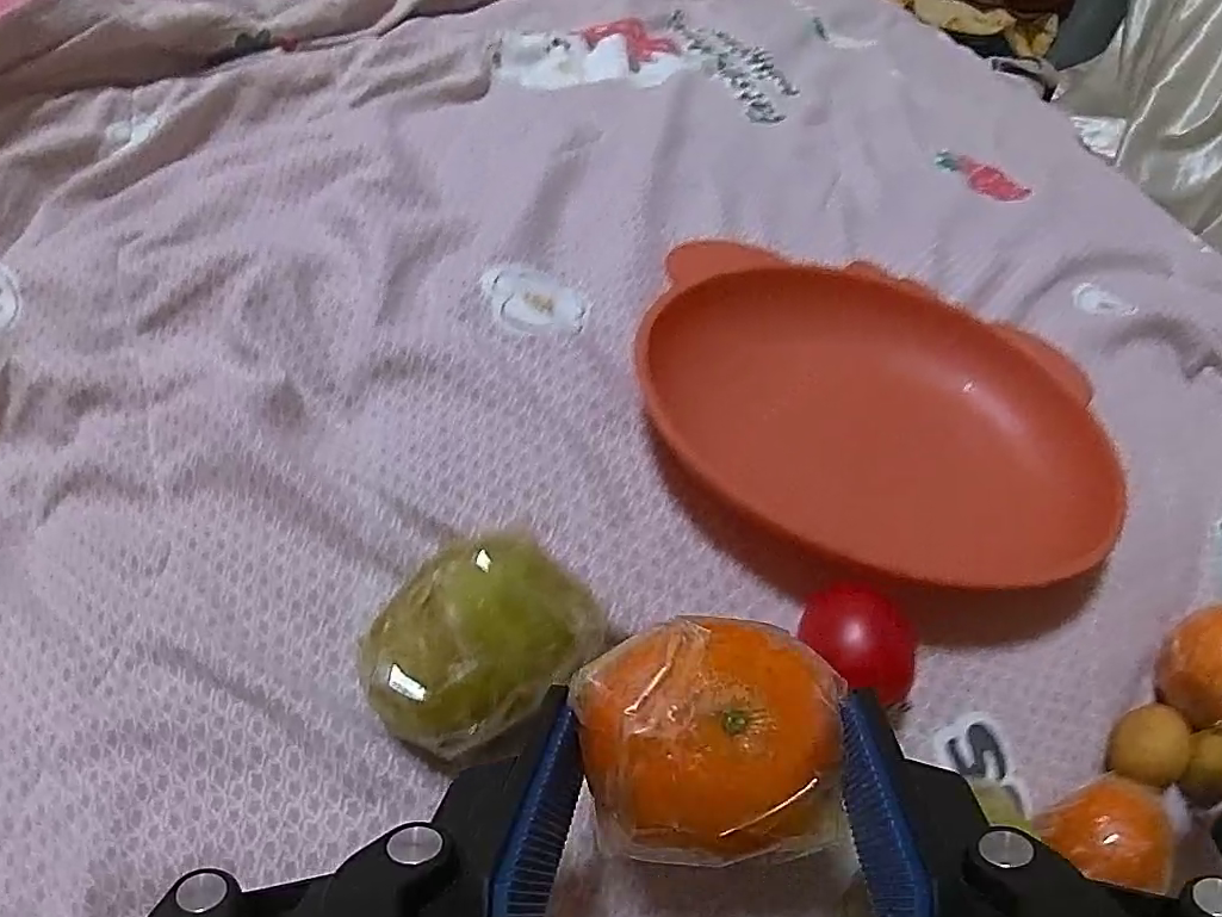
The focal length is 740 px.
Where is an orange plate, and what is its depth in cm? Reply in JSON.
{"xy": [881, 440], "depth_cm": 23.0}
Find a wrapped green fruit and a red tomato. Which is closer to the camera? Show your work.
Wrapped green fruit: pixel (476, 645), depth ~ 13.0 cm
Red tomato: pixel (860, 633), depth ~ 16.4 cm
Depths: 13.0 < 16.4
Answer: wrapped green fruit
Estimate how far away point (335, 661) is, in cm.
14.6
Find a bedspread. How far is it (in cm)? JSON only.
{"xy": [231, 440], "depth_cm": 16.5}
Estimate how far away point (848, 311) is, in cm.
25.0
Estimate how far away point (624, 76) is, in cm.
38.7
